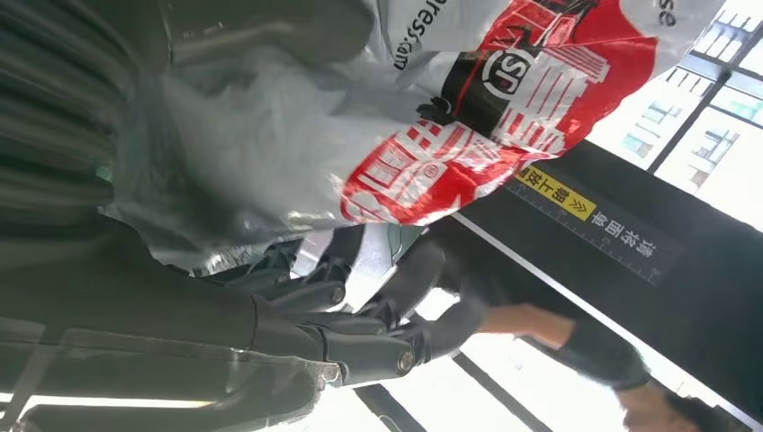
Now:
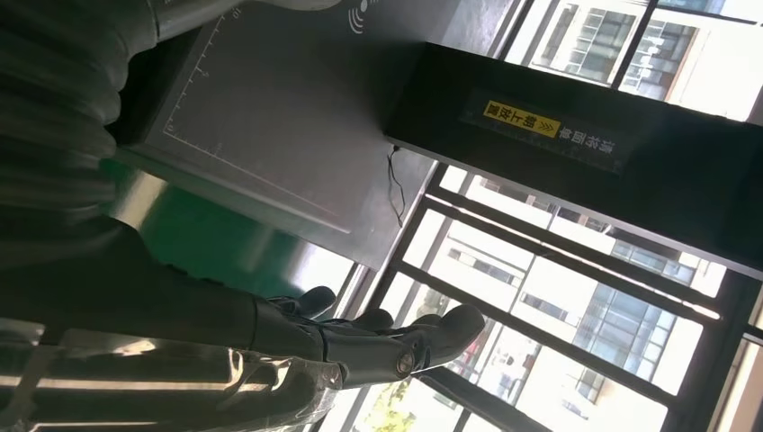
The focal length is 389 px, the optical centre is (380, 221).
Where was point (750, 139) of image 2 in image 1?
out of view
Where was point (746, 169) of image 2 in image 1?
out of view
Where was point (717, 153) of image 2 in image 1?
out of view
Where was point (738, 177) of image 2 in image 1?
out of view
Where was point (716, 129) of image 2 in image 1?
out of view
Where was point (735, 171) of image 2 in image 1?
out of view
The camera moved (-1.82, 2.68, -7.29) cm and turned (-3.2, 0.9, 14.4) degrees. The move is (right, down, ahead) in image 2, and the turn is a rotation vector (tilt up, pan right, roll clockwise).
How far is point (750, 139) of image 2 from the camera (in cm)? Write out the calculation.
Match in image 1: out of view, so can't triangulate
Estimated depth ≈ 37.8 cm
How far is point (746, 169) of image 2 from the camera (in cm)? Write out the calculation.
Match in image 1: out of view, so can't triangulate
Estimated depth ≈ 37.4 cm
